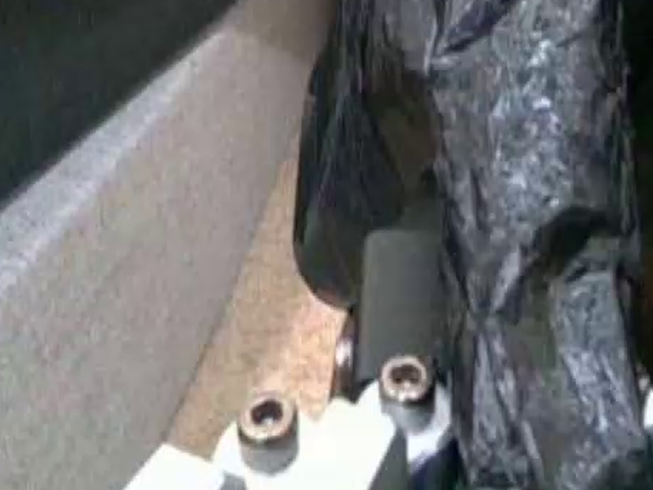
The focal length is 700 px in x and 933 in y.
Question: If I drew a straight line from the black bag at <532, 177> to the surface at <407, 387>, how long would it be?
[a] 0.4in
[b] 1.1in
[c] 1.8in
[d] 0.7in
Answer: [b]

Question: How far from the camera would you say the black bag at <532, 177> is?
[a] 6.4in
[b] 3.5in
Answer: [b]

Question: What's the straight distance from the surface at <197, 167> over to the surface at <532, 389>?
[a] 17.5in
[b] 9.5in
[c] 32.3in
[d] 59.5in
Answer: [a]

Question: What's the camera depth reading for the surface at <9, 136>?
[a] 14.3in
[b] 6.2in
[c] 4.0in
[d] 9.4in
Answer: [a]

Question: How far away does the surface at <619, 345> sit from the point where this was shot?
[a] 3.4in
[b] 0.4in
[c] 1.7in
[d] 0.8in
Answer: [a]

